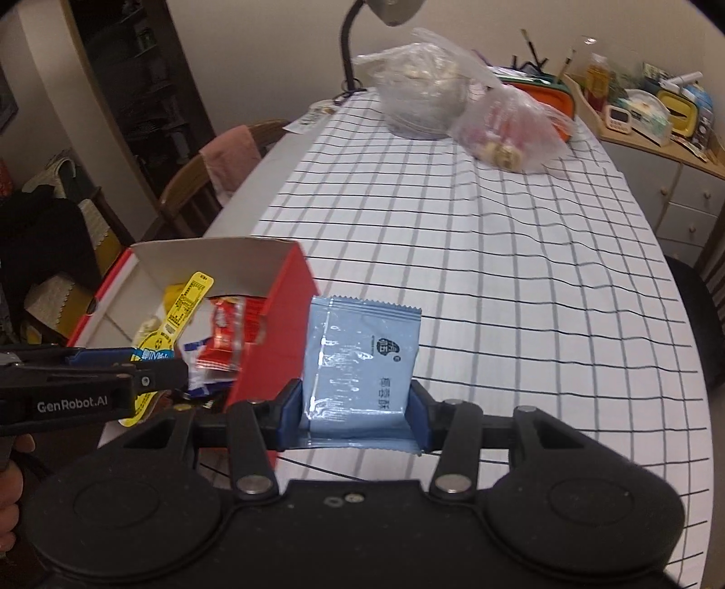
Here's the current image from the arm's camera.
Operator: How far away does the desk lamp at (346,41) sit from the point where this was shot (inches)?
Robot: about 27.0 in
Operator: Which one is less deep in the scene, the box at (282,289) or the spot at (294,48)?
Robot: the box at (282,289)
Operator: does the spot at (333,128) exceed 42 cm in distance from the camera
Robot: yep
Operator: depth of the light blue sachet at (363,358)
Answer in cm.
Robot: about 14.0 cm
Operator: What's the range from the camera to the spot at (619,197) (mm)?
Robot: about 459 mm
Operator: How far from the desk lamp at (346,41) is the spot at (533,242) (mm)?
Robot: about 725 mm
